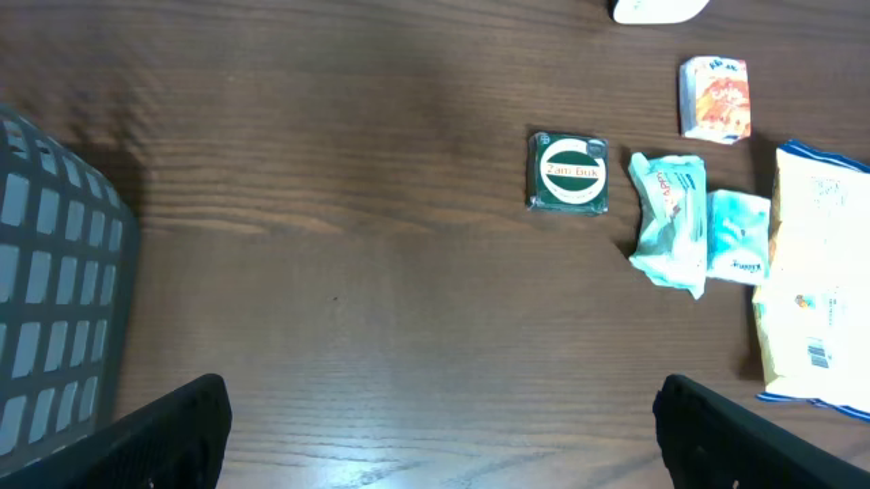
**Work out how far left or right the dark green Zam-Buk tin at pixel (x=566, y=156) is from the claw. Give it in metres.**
Right 0.106 m.

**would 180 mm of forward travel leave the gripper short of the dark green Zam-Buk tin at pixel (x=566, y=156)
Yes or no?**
Yes.

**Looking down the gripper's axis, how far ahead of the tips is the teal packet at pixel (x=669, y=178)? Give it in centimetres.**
28.6 cm.

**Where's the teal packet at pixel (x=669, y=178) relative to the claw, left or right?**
Right.

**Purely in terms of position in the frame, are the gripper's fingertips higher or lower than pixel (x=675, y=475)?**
Higher.

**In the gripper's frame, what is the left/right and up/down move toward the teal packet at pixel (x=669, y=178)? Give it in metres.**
Right 0.194 m, then down 0.039 m.

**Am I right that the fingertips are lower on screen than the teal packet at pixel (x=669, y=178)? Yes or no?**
Yes.

